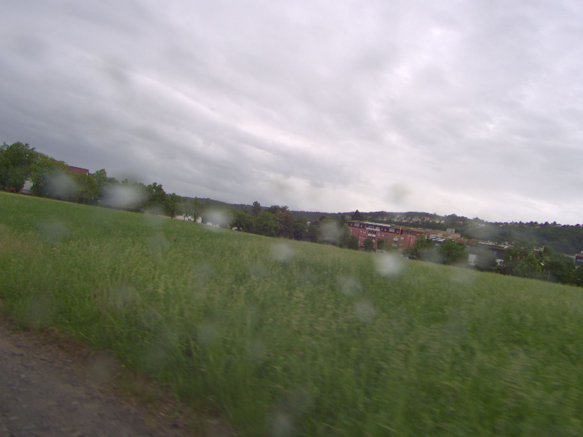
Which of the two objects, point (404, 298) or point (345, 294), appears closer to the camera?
point (345, 294)

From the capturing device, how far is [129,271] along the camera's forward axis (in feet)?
18.4

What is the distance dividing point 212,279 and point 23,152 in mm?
91111

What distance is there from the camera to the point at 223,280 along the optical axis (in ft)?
23.1

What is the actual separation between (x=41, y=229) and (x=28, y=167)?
278 feet

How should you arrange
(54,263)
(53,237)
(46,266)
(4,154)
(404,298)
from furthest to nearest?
(4,154), (53,237), (404,298), (54,263), (46,266)

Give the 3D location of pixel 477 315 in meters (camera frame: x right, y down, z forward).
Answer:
(2.86, 1.43, 5.42)

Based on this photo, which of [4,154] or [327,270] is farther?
[4,154]

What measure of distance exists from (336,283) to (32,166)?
9056cm

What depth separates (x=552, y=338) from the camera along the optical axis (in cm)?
506

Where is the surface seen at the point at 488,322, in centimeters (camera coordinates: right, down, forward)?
(330, 169, 590)

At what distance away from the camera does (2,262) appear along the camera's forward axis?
5901 millimetres

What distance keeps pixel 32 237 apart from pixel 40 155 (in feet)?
287

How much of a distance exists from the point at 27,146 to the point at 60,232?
8701 cm

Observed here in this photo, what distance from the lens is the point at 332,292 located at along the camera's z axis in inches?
286

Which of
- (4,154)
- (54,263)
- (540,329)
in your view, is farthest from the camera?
(4,154)

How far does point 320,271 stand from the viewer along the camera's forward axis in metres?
10.2

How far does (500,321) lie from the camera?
564cm

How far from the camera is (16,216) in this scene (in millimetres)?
13435

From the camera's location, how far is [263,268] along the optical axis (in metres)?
8.02

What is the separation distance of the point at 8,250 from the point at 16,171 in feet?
284

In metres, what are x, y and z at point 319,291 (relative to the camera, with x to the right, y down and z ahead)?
(0.56, 1.39, 7.05)
